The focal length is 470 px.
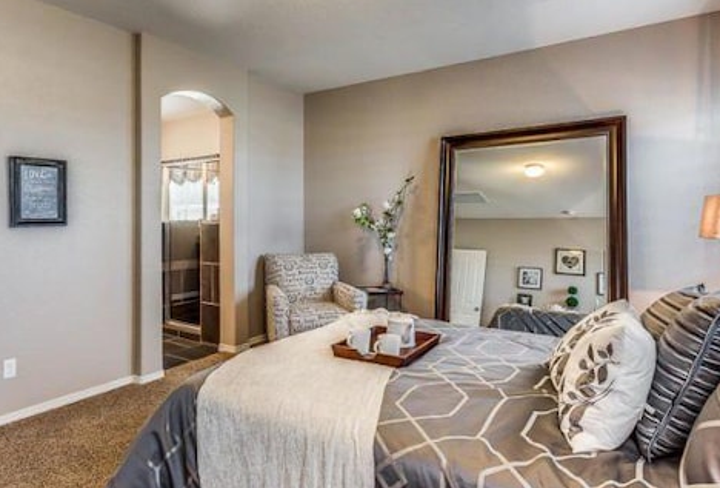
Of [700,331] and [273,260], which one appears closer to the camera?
[700,331]

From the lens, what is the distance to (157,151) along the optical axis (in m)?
3.59

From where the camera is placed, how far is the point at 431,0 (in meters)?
3.07

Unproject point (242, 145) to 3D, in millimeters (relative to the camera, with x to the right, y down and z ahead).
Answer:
(-1141, -952, 4411)

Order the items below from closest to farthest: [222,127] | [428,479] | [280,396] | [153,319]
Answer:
[428,479] → [280,396] → [153,319] → [222,127]

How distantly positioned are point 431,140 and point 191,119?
3090 mm

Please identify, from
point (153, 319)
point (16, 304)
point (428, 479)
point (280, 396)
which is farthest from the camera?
point (153, 319)

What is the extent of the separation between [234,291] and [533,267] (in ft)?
8.69

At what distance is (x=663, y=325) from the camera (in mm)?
1781

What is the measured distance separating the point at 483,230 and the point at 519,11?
1788 millimetres

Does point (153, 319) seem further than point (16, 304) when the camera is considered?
Yes

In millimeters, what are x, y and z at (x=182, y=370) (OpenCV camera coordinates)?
(-1500, 1051, 3928)

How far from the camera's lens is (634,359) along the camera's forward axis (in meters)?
1.49

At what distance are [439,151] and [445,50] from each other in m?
0.92

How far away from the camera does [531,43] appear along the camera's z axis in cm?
389

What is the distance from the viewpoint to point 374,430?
152cm

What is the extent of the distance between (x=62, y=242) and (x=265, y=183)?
2.08 m

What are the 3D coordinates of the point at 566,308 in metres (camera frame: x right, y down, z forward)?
(1.58, 0.48, 3.89)

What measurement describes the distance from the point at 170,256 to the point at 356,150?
2.45 m

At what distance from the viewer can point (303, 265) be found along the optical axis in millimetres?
4621

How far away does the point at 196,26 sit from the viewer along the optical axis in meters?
3.31

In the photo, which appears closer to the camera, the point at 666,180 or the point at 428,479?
the point at 428,479

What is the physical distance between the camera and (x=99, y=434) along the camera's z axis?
8.95 ft
